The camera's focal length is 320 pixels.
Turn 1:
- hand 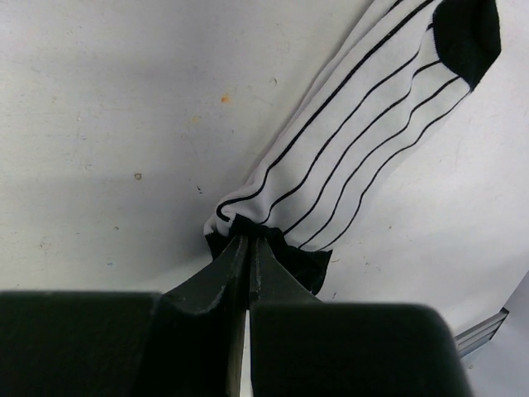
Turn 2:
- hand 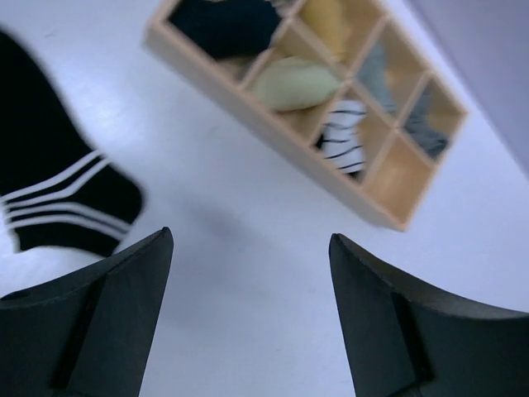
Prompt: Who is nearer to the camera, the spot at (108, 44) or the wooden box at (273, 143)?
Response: spot at (108, 44)

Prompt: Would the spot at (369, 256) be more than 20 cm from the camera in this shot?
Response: Nope

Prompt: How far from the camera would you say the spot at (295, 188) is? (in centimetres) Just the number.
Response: 34.9

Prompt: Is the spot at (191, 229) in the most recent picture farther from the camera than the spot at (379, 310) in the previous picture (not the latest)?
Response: Yep

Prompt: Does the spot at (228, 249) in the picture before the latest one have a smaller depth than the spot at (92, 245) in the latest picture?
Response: Yep

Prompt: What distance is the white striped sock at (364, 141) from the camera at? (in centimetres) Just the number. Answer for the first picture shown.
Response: 16.5

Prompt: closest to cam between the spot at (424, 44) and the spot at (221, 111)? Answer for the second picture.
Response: spot at (221, 111)

